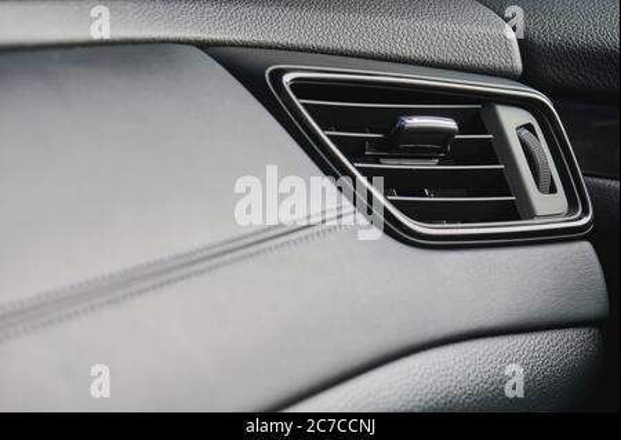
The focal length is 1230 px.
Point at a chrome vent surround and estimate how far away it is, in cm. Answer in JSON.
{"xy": [450, 170], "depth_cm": 62.7}
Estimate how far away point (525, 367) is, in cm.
61.9
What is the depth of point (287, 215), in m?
0.558
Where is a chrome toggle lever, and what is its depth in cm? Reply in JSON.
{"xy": [422, 135], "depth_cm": 61.6}
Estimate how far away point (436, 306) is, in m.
0.583
